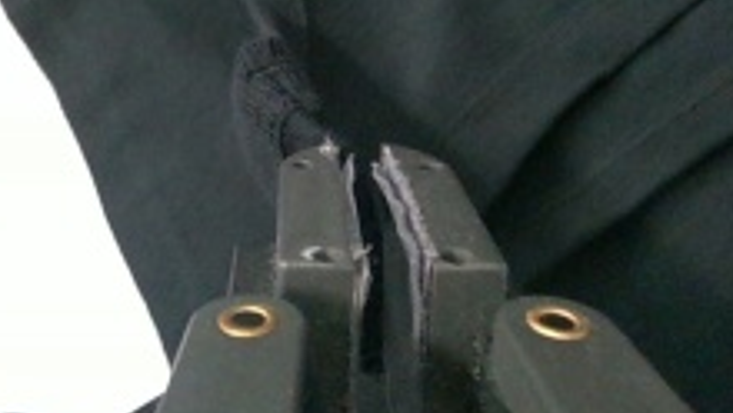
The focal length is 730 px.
Input: Verify: the spot at x=674, y=171 has smaller depth from the camera than the spot at x=394, y=301. Answer yes or no.
Output: no
Input: Looking from the camera, how much further away is the spot at x=598, y=288 than the spot at x=278, y=308? [cm] A rough figure will do.
Output: About 6 centimeters.
Input: How far away does the spot at x=371, y=134 sit from the point where this was shot? [cm] A rough figure will do.
Output: It's about 17 centimeters away.
Input: Of the spot at x=461, y=364 and the spot at x=34, y=111, which lies nearer to the camera?
Output: The spot at x=461, y=364 is nearer.
